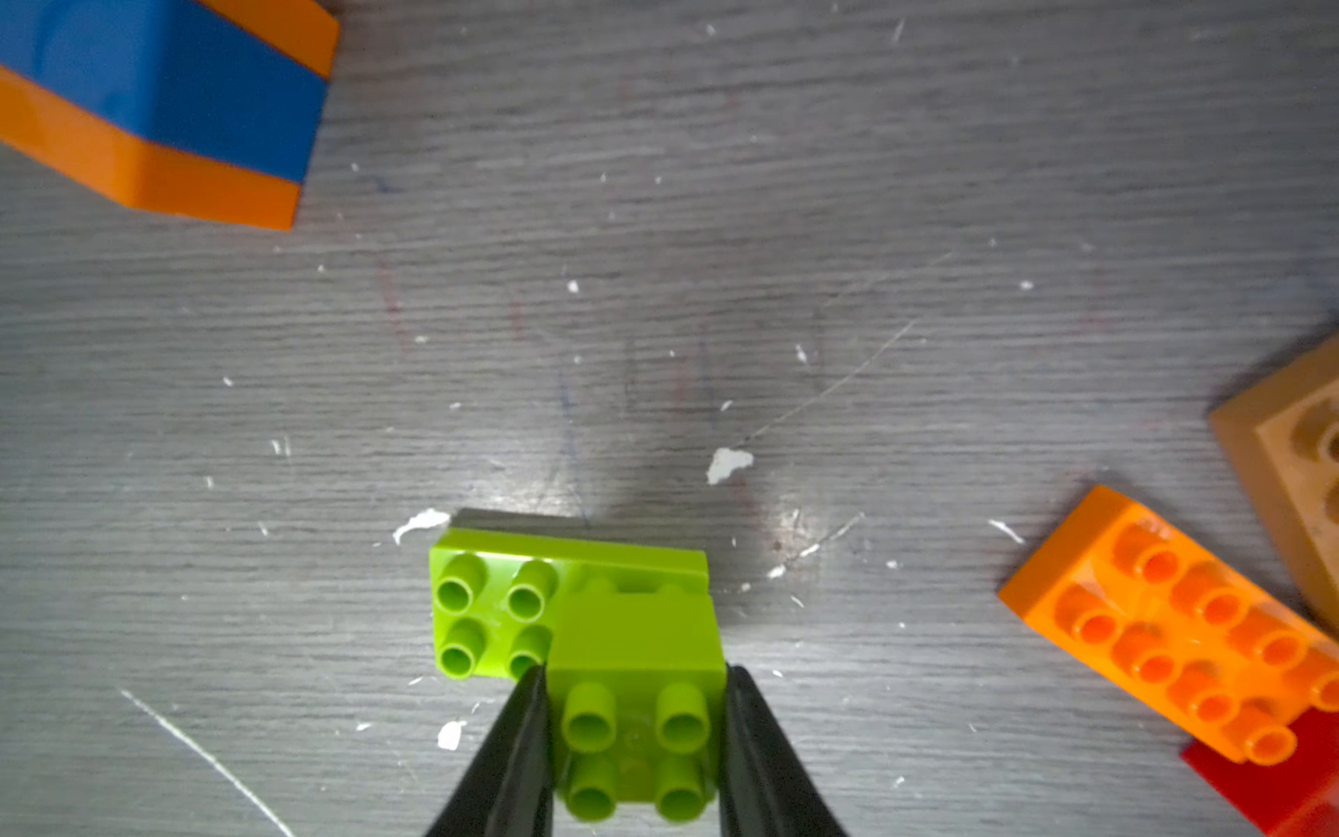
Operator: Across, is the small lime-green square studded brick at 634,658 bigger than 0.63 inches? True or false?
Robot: True.
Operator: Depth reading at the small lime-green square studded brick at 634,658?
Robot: 3.2 inches.
